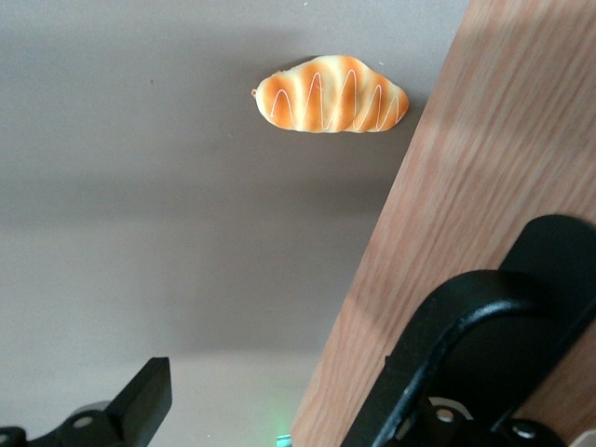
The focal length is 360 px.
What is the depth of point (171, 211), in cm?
34.4
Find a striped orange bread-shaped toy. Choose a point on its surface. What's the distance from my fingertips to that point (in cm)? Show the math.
Where the fingertips would meet: pixel (274, 344), depth ≈ 16.3 cm
Striped orange bread-shaped toy: pixel (331, 92), depth ≈ 28.4 cm
Ahead = object depth - fingertip depth = 28.4 - 16.3 = 12.1 cm
Right of the fingertips ≈ 3.7 cm
Down from the fingertips ≈ -16.0 cm
Distance = √(ahead² + right² + down²) = √(12.1² + 3.7² + (-16.0)²) = 20.4 cm
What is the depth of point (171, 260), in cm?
37.1
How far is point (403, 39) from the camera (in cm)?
31.1
